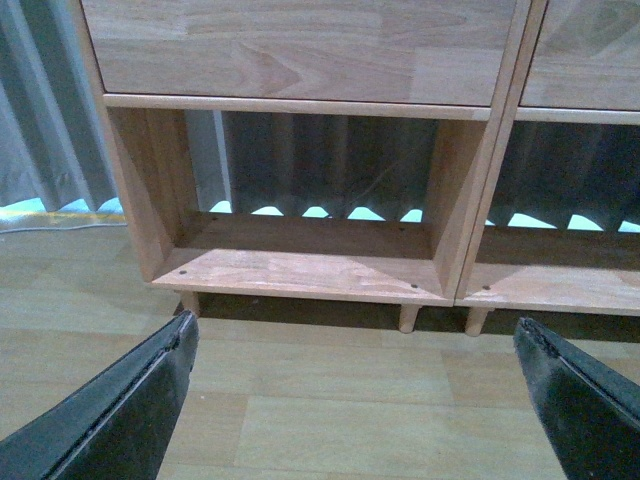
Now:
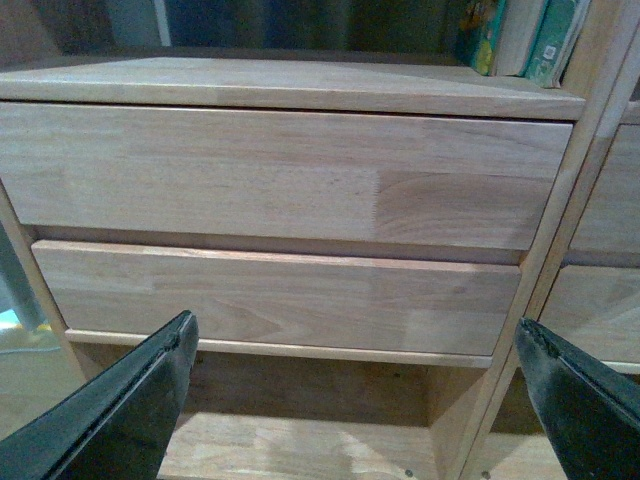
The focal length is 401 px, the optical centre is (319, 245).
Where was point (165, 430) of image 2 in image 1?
on the gripper
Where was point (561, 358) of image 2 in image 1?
on the gripper
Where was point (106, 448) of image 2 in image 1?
on the gripper
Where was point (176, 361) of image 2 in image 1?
on the gripper
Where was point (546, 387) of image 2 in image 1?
on the gripper
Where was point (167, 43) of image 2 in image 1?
hidden
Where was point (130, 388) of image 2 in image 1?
on the gripper
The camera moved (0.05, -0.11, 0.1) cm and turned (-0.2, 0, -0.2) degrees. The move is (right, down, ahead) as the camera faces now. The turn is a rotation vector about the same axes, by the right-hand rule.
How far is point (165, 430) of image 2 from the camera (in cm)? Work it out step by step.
Match in image 1: it moves with the camera, so can't triangulate
Depth ≈ 8.6 cm
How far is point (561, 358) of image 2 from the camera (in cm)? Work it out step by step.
Match in image 1: it moves with the camera, so can't triangulate
Depth ≈ 8.4 cm
